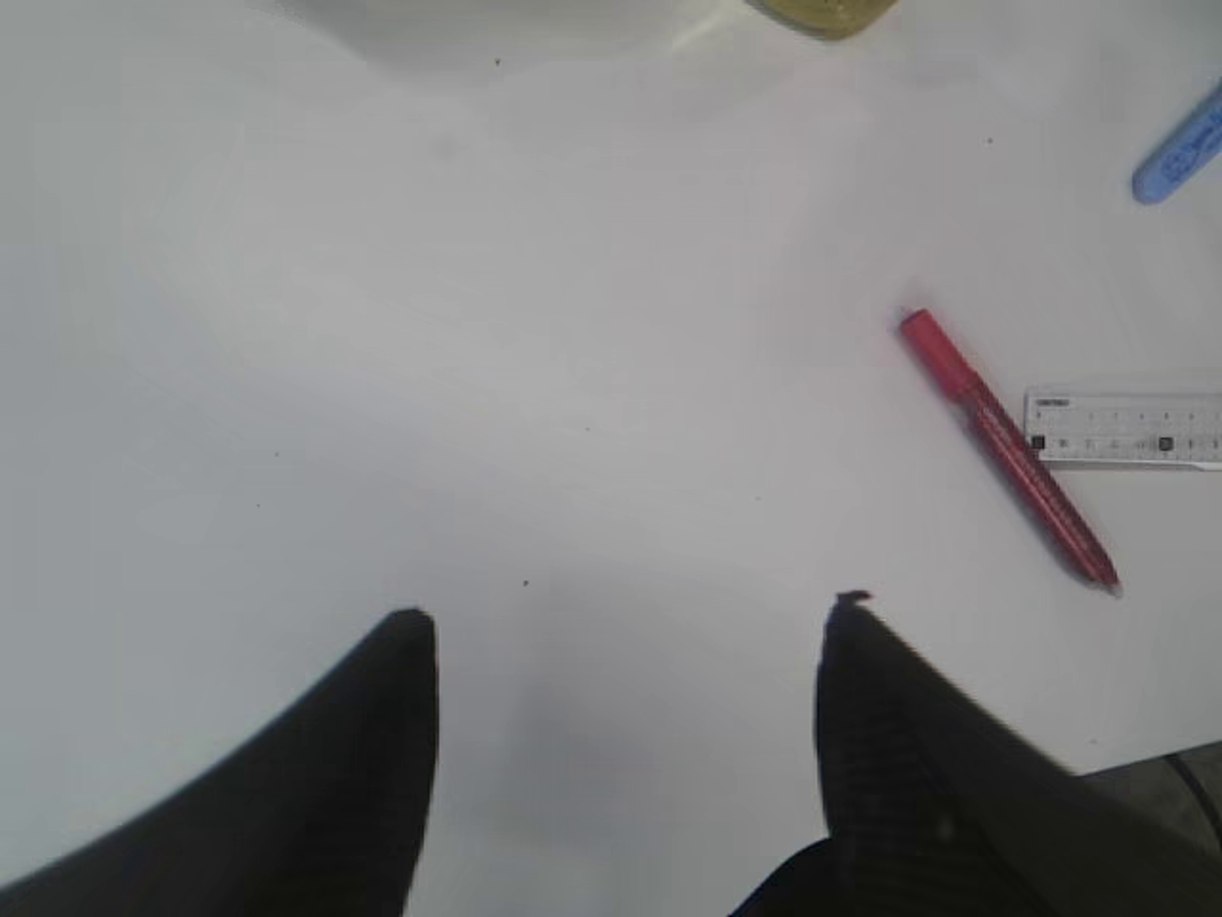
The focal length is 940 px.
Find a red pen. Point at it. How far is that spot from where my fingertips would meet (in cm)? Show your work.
Where the fingertips would meet: pixel (629, 675), depth ≈ 12.0 cm
Red pen: pixel (961, 383), depth ≈ 34.3 cm
Ahead = object depth - fingertip depth = 34.3 - 12.0 = 22.3 cm
Right of the fingertips ≈ 12.5 cm
Down from the fingertips ≈ -4.8 cm
Straight-line distance = √(ahead² + right² + down²) = √(22.3² + 12.5² + (-4.8)²) = 26.0 cm
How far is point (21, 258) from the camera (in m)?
0.299
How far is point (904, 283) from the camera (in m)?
0.351
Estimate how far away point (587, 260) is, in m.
0.330
